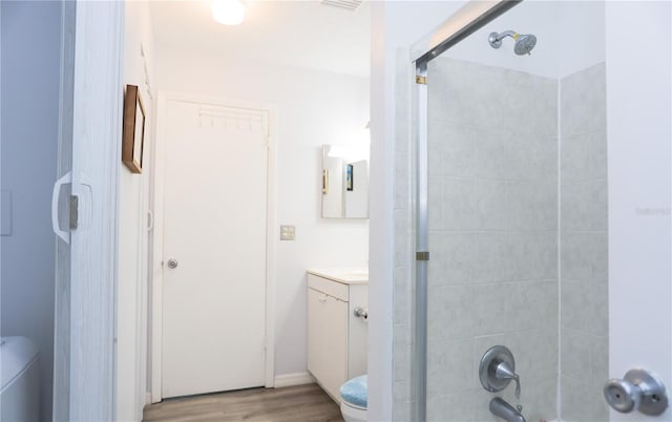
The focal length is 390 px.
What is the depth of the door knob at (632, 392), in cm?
58.1
